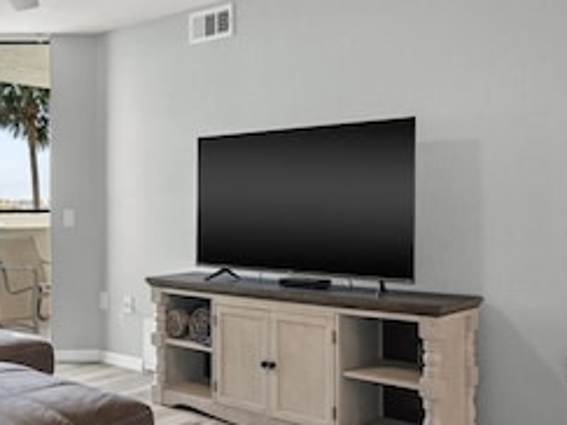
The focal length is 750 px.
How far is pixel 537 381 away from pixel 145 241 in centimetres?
263

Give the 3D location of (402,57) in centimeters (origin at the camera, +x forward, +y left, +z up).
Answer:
(394, -57, 78)

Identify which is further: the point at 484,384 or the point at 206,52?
the point at 206,52

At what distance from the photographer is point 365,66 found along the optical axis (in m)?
4.07

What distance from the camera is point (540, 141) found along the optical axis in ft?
11.7

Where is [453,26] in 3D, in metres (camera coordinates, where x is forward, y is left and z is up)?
(3.79, -0.78, 0.89)

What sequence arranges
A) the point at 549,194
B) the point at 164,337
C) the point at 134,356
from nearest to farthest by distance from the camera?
the point at 549,194 → the point at 164,337 → the point at 134,356

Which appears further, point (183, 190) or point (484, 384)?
point (183, 190)

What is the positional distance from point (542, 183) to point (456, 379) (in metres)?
0.94

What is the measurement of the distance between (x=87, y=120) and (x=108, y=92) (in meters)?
0.26

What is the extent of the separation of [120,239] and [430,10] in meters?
2.64

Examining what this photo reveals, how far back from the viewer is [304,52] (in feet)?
14.1

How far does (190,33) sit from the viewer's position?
190 inches

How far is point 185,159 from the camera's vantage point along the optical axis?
4876 millimetres

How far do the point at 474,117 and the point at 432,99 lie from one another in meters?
0.23

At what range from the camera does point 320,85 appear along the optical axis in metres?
4.24

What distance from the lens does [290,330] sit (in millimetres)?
3726

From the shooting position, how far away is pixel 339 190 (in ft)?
12.6

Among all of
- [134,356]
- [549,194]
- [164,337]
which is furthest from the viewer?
[134,356]

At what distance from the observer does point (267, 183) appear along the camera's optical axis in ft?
13.5

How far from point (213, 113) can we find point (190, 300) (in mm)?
1185

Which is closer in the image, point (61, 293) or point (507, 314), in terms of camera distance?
point (507, 314)

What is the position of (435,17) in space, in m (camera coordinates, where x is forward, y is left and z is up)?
(3.84, -0.70, 0.95)
